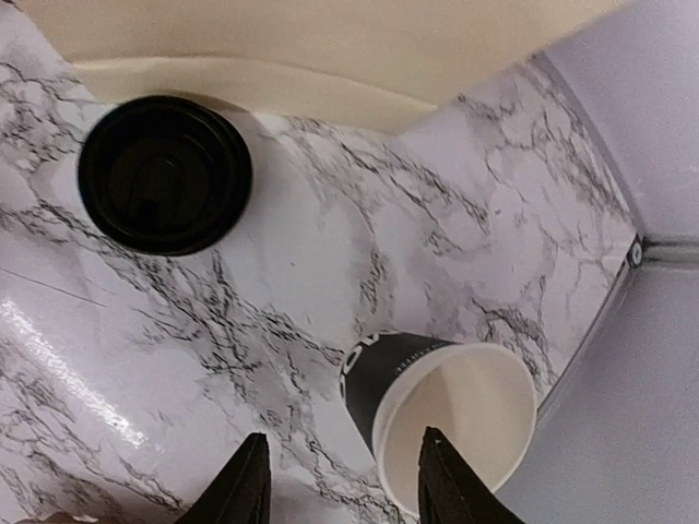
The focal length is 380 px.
Point x=169, y=202 or point x=571, y=56, which one's closer? Use a full sentence.

Comparing point x=571, y=56 with point x=169, y=202, the nearer to the camera is point x=169, y=202.

How far apart are point x=517, y=314 and point x=135, y=221 in real space, point to point? Use a full sentence.

Point x=135, y=221 lies at a distance from point x=517, y=314 of about 287 mm.

Point x=169, y=202 from point x=647, y=310, distance? Use a full sentence.

The actual distance between point x=169, y=202 and point x=647, y=310 is close to 495 mm.

